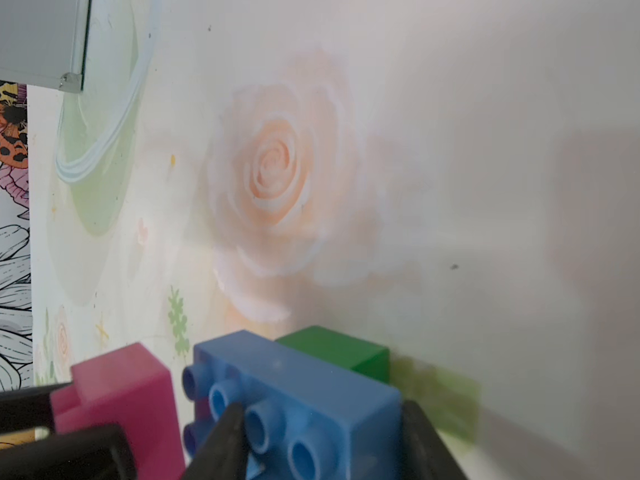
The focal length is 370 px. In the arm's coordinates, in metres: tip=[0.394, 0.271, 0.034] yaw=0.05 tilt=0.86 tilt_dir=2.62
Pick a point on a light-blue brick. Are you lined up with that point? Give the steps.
Light-blue brick: at (322, 415)
Where the gripper would land, going straight down: (323, 415)
Gap right in the image ≈ 0.004 m
Gap up in the image ≈ 0.005 m
Image right, in the arm's axes = (cos(yaw), sin(yaw)) = (cos(0.05), sin(0.05)) = (0.999, 0.050)
Image up, in the arm's axes = (-sin(yaw), cos(yaw)) = (-0.050, 0.999)
Move = gap right * image right + gap up * image up = 0.004 * (0.999, 0.050) + 0.005 * (-0.050, 0.999) = (0.004, 0.005) m
New position = tip + move = (0.394, 0.271) + (0.004, 0.005) = (0.398, 0.276) m
Length of the move = sqrt(0.004^2 + 0.005^2) = 0.006 m
Lined up (within 0.02 m)? 0.006 < 0.02, so yes
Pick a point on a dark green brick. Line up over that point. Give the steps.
Dark green brick: at (348, 352)
Where the gripper would land, going straight down: (323, 415)
Gap right in the image ≈ -0.011 m, ignoring height (the point only appears right of the landing spot because of the viewpoint)
Gap up in the image ≈ 0.006 m
Image right, in the arm's axes = (cos(yaw), sin(yaw)) = (cos(0.05), sin(0.05)) = (0.999, 0.050)
Image up, in the arm's axes = (-sin(yaw), cos(yaw)) = (-0.050, 0.999)
Move = gap right * image right + gap up * image up = -0.011 * (0.999, 0.050) + 0.006 * (-0.050, 0.999) = (-0.011, 0.005) m
New position = tip + move = (0.394, 0.271) + (-0.011, 0.005) = (0.383, 0.276) m
Length of the move = sqrt((-0.011)^2 + 0.005^2) = 0.012 m
Lined up already (within 0.02 m)? 0.012 < 0.02, so yes
